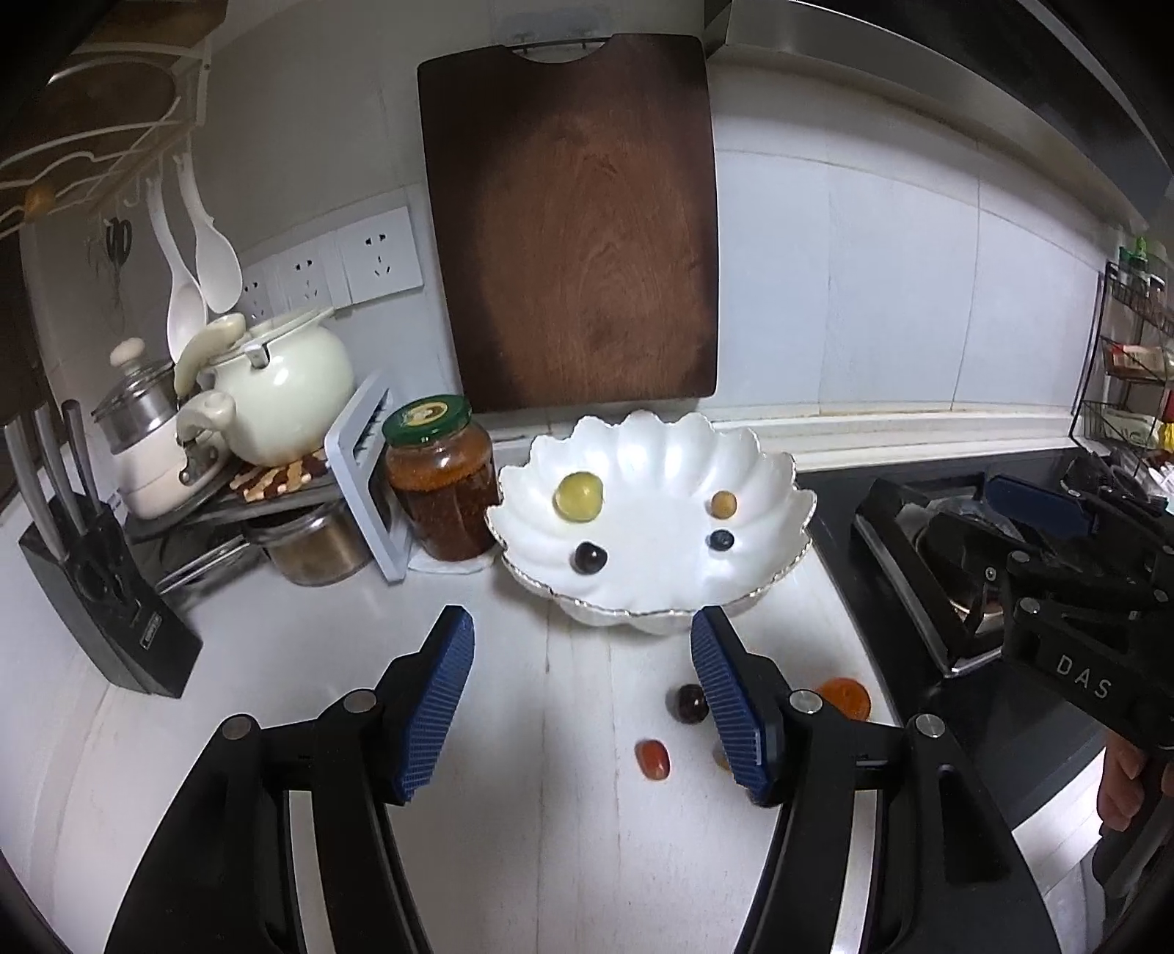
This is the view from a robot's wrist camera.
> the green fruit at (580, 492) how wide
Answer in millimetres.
about 47 millimetres
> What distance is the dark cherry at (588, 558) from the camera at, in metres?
about 0.382 metres
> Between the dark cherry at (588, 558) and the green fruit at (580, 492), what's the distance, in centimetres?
about 7.2 centimetres
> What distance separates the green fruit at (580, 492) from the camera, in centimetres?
about 42.6 centimetres
